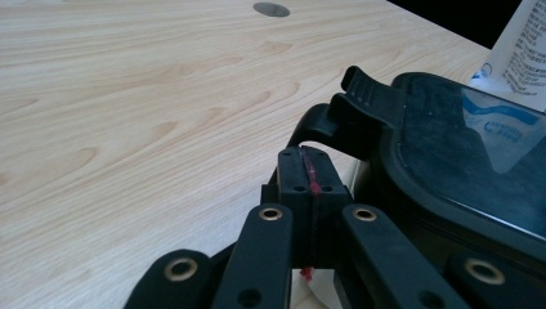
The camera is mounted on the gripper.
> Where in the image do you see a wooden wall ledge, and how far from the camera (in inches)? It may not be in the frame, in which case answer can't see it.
can't see it
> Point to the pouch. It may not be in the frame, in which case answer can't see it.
(522, 44)
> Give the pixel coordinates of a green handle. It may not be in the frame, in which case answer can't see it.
can't see it
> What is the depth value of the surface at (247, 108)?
8.4 in
